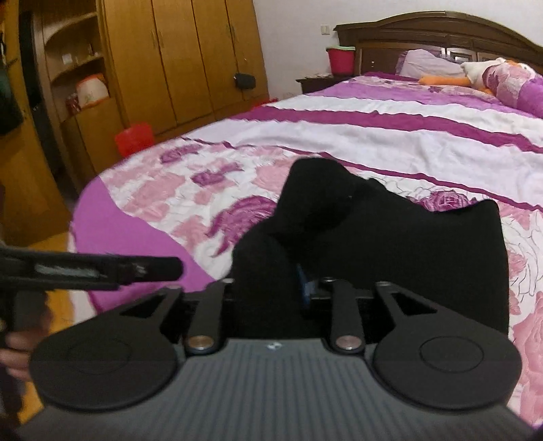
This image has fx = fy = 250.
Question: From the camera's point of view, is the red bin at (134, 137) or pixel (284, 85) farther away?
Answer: Pixel (284, 85).

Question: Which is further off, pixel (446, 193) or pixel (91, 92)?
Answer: Pixel (91, 92).

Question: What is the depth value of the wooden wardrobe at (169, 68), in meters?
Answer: 1.67 m.

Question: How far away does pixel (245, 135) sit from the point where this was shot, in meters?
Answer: 0.58 m.

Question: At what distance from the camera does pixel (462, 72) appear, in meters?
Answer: 1.10 m.

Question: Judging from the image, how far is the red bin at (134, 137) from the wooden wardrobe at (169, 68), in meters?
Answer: 0.66 m.

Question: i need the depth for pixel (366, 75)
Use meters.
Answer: 1.55 m.

